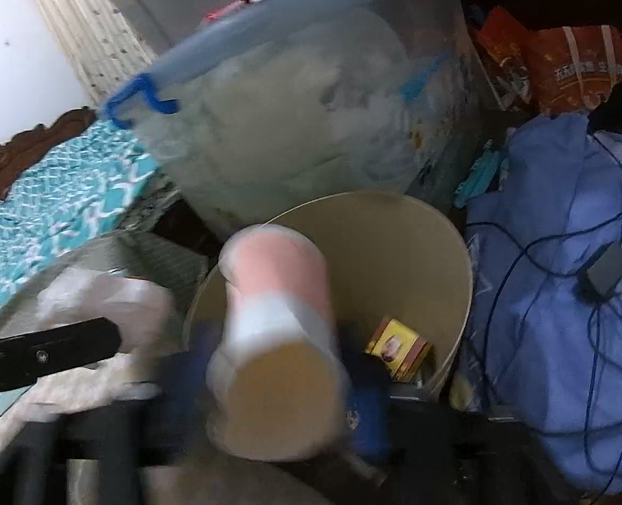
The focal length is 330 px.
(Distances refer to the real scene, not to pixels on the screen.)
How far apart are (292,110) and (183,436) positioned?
25.3 centimetres

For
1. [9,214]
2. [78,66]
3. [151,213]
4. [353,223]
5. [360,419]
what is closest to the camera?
[360,419]

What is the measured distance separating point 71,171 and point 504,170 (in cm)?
207.9

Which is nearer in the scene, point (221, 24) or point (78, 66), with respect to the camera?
point (221, 24)

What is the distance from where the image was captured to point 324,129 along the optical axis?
26.9 centimetres

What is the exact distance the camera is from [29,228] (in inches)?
43.08

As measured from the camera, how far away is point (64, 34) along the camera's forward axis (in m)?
1.470

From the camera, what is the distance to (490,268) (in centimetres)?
39.1

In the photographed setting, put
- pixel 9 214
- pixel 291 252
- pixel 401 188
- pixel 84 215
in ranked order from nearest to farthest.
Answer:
pixel 291 252
pixel 401 188
pixel 84 215
pixel 9 214

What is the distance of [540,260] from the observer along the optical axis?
357 millimetres

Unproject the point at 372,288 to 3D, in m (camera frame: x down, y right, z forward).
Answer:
(0.038, 0.065, 0.347)

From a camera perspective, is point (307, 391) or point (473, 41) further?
point (473, 41)

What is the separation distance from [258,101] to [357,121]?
0.086 metres

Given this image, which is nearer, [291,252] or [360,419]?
[360,419]

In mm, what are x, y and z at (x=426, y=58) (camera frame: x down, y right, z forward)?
(-237, 150, 344)

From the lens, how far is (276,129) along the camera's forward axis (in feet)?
0.917

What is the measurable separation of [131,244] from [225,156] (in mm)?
258

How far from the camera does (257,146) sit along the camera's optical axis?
0.309 metres

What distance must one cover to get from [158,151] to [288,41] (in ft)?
1.053

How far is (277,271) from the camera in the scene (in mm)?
110

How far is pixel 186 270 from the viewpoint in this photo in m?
0.570

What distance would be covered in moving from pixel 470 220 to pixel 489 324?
0.188 m

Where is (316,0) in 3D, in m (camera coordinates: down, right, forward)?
(-0.170, 0.009, 0.178)
